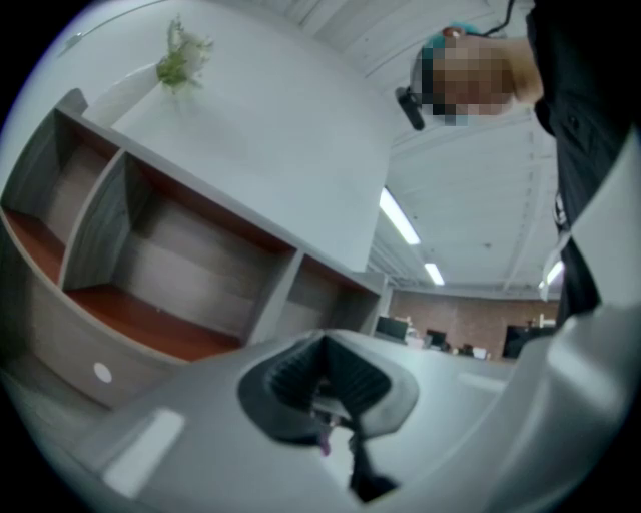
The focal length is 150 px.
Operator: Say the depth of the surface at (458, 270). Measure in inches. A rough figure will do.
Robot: About 116 inches
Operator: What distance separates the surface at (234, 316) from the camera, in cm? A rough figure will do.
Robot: About 27 centimetres
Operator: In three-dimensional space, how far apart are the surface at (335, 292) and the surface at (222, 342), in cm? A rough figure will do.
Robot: About 31 centimetres
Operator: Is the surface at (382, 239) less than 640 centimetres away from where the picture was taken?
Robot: Yes
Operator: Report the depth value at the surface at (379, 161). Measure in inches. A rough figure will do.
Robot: About 26 inches
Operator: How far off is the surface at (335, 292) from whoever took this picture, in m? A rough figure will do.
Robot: About 0.44 metres
